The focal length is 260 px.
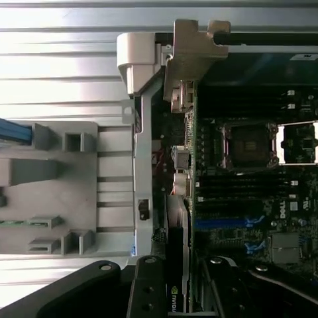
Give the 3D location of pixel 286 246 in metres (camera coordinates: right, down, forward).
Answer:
(0.196, 0.134, 0.391)

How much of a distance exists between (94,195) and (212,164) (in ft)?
0.627

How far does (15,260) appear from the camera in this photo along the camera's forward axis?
416 millimetres

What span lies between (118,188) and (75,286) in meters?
0.334

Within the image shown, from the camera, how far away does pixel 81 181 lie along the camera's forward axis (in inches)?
16.24

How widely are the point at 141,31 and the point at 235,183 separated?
285 millimetres

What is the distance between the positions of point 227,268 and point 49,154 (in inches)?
14.76

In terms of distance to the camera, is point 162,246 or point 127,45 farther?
point 127,45

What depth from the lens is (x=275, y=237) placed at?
1.287ft

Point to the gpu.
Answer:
[175,293]

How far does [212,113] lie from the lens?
0.398m

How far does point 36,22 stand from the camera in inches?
16.66

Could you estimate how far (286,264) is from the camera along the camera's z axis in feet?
1.295

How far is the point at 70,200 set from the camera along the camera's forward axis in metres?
0.412

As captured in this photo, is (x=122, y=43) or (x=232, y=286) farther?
(x=122, y=43)

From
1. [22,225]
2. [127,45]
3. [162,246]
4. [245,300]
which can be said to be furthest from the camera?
[22,225]

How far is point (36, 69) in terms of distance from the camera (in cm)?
42.1

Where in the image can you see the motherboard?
(266, 198)

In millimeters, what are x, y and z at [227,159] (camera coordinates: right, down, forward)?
(104, 1, 394)
